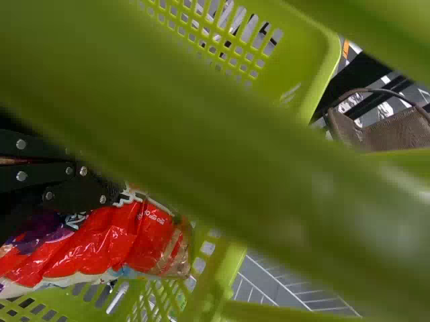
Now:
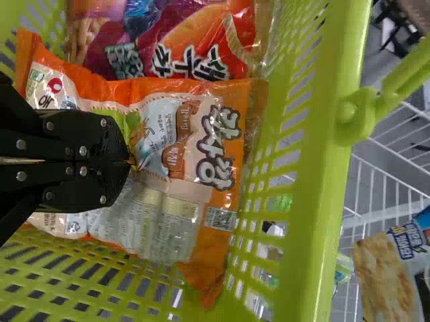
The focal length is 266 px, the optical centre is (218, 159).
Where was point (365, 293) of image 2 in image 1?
out of view
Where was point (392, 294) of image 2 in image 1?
out of view
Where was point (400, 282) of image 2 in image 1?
out of view
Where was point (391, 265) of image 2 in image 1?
out of view
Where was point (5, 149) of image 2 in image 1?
on the gripper
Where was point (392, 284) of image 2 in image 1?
out of view
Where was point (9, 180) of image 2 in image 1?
on the gripper
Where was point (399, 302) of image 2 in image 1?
out of view
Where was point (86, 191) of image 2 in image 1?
out of view
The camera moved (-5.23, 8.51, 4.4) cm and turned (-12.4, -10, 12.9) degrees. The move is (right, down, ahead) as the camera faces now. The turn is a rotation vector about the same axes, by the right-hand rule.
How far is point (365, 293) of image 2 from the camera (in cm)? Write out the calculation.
Same point in image 1: out of view, so can't triangulate
Depth ≈ 30.6 cm
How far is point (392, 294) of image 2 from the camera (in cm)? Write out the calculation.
Same point in image 1: out of view, so can't triangulate
Depth ≈ 27.8 cm
